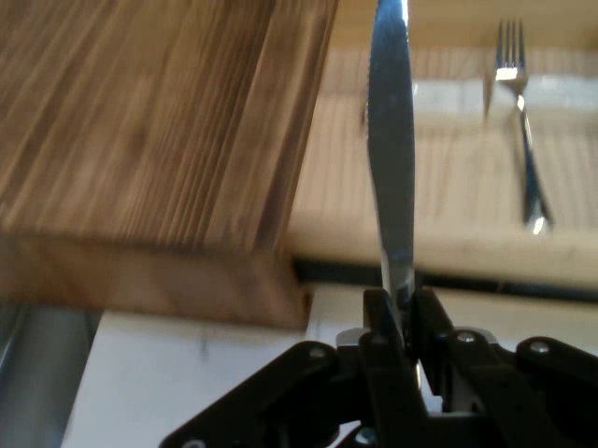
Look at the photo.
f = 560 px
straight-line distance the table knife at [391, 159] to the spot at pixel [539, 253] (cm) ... 24
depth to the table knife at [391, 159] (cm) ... 17
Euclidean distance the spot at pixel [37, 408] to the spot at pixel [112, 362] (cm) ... 7
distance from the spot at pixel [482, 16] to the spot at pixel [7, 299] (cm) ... 52
